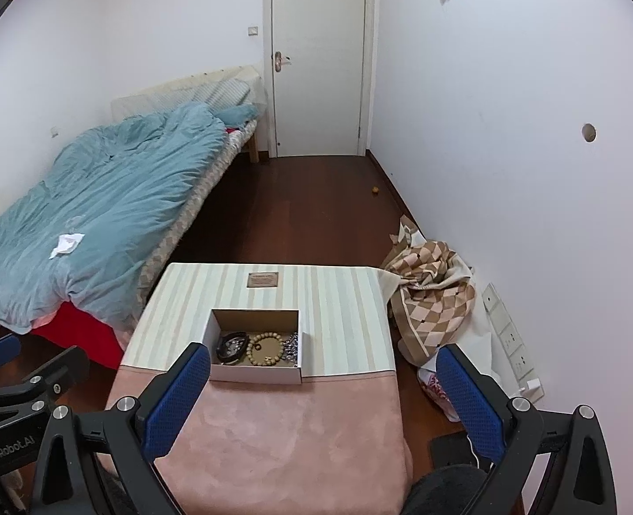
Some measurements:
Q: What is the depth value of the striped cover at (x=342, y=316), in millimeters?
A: 567
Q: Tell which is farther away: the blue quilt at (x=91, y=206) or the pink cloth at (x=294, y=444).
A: blue quilt
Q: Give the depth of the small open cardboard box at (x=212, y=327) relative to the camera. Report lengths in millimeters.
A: 483
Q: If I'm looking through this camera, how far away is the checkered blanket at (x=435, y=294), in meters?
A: 0.910
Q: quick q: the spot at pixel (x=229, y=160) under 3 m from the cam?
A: yep
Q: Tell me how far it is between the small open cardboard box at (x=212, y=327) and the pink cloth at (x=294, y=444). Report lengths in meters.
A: 0.262
